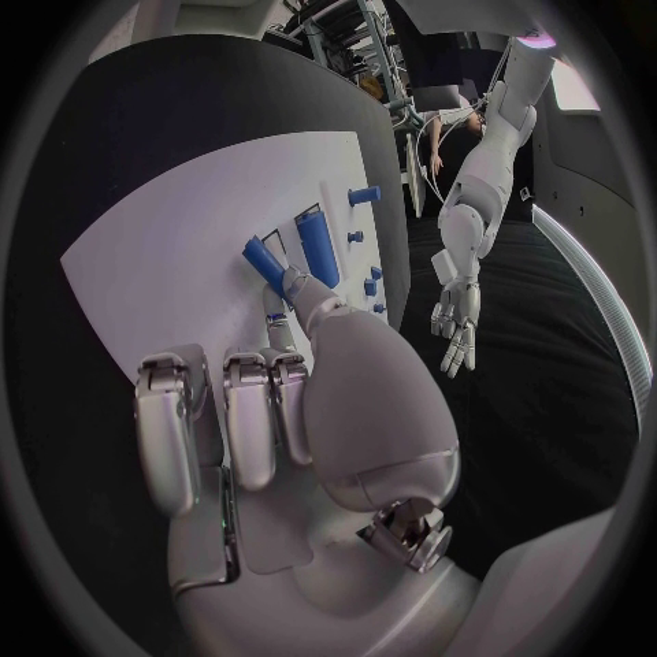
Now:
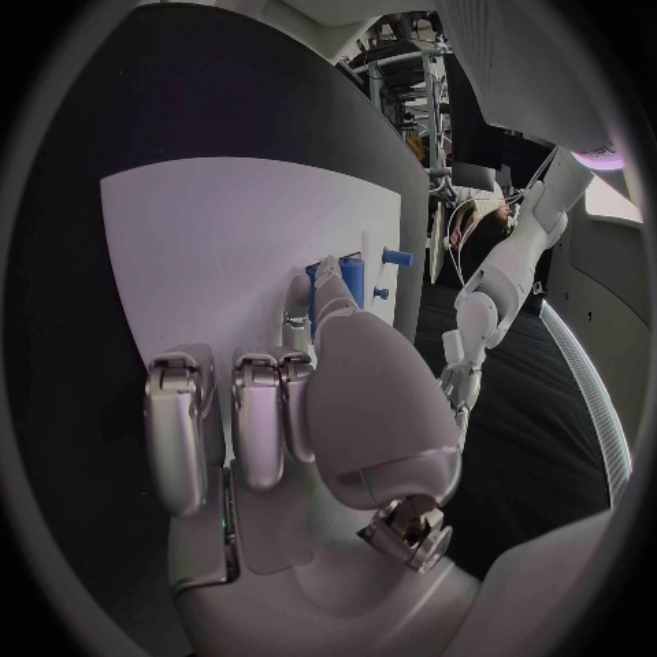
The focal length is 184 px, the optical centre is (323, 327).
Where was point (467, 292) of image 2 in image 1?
[448, 208]
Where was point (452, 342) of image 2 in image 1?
[442, 263]
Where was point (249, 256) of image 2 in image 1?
[208, 245]
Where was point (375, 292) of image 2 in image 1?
[349, 238]
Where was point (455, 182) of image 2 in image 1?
[419, 109]
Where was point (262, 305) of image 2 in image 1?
[231, 286]
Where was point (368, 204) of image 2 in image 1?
[322, 154]
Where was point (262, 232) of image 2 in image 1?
[214, 218]
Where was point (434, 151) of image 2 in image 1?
[390, 84]
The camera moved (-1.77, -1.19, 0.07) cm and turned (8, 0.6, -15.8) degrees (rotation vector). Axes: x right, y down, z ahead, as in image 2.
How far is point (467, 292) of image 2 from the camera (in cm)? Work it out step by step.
In image 1: (448, 208)
Lens distortion: too large to triangulate
Depth ≈ 30.0 cm
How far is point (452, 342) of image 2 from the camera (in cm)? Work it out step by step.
In image 1: (442, 263)
Lens distortion: too large to triangulate
Depth ≈ 30.5 cm
